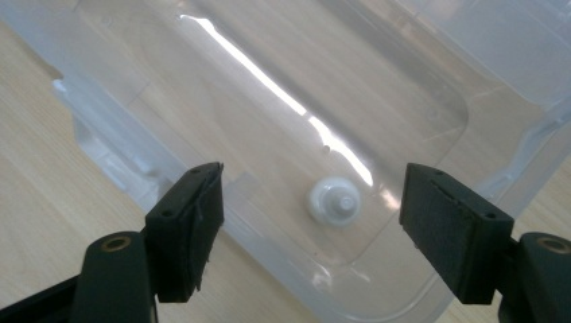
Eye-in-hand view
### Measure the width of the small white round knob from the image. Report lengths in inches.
1.5 inches

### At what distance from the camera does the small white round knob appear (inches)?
8.9 inches

